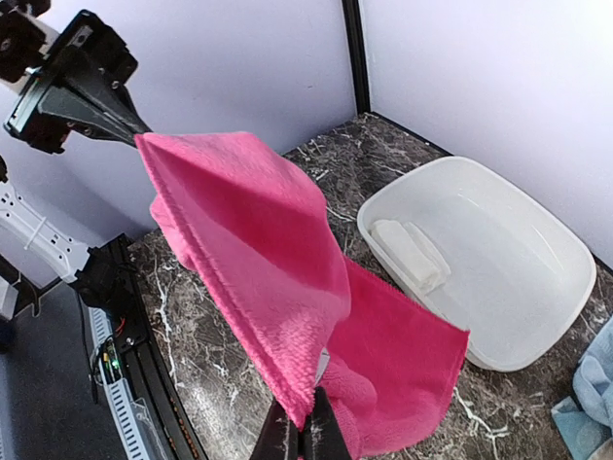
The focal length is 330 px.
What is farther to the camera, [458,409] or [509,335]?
[509,335]

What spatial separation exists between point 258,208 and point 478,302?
1.405 feet

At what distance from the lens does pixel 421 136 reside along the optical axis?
782mm

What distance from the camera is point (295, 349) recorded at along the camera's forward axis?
9.1 cm

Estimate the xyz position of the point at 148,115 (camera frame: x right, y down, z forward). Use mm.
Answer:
(-321, -235, 601)

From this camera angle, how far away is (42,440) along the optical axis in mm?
393

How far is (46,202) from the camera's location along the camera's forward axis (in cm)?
56.1

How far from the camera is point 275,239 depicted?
0.17m

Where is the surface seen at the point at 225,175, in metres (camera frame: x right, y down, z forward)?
(-0.042, -0.028, 0.166)

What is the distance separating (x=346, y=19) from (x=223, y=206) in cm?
77.1

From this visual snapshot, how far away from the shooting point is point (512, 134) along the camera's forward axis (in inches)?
21.44

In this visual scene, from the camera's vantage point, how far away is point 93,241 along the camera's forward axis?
679 mm

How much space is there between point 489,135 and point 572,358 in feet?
1.48

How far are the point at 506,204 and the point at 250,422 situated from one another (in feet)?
1.79

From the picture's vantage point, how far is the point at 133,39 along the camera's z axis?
496 mm

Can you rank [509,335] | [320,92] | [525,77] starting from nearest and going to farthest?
[509,335], [525,77], [320,92]

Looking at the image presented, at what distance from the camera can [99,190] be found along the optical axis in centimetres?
62.7

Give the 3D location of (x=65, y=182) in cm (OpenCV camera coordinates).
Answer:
(-50.3, -10.1, 56.8)

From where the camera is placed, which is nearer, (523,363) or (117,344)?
(523,363)

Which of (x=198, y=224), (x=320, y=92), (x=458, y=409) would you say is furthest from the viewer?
(x=320, y=92)

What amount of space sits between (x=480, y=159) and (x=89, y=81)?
0.71 m

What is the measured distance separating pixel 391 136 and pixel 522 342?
1.797 ft
